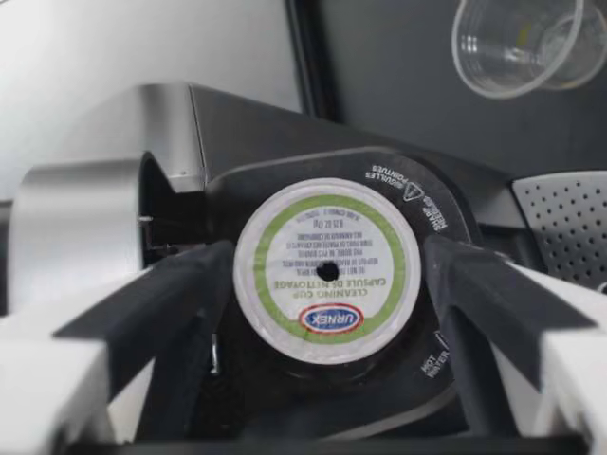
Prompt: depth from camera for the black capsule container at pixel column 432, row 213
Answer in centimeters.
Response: 18.2cm.

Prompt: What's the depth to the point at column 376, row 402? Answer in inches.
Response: 6.9in.

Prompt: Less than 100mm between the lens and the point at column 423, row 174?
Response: No.

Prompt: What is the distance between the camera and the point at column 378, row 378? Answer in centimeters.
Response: 17.7cm.

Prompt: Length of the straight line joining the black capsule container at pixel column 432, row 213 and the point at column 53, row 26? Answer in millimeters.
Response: 475mm.

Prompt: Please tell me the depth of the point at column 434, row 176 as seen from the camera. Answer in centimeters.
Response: 18.4cm.

